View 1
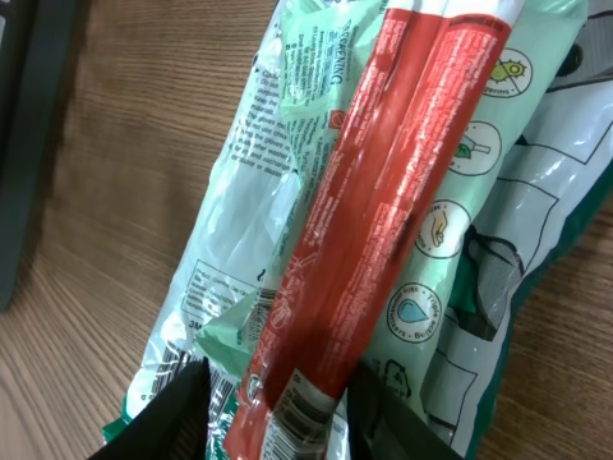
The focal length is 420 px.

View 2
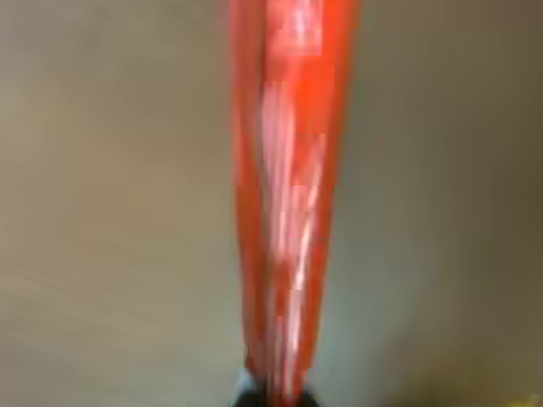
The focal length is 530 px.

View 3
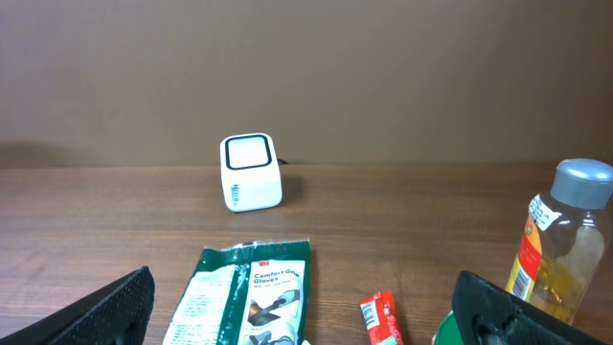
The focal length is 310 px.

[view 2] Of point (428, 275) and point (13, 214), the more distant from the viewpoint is point (428, 275).
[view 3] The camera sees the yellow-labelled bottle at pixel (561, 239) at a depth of 217 mm.
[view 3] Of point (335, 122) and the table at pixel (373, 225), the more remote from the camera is point (335, 122).
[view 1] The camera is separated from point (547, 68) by 94 mm.
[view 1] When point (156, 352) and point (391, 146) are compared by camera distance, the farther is point (156, 352).
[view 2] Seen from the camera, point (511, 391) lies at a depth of 352 mm.
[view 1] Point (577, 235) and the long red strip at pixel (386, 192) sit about 53 mm from each other.
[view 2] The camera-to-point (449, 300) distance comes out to 322 mm.
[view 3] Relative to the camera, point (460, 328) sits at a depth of 92 mm.
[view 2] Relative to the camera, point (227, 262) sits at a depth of 257 mm.
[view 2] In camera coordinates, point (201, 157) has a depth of 249 mm.
